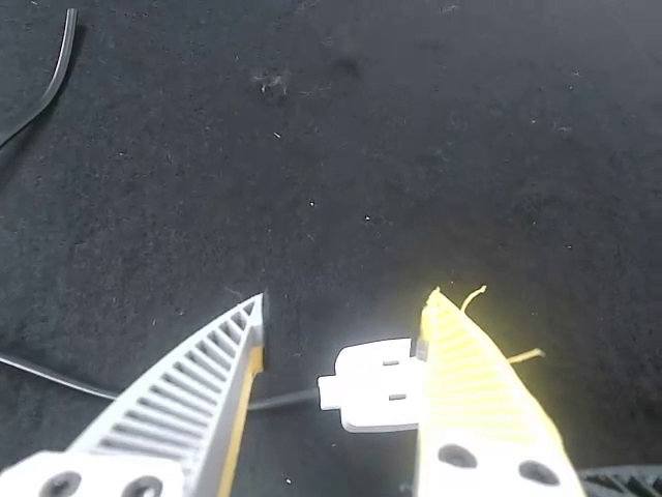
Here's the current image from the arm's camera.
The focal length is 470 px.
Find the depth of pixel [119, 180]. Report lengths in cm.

Depth: 21.4 cm.

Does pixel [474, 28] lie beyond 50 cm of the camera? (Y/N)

N

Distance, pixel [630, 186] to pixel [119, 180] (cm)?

25.5 cm or so.

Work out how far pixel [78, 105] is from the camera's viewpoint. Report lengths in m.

Roughly 0.233 m from the viewpoint.

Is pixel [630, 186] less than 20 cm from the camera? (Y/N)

N

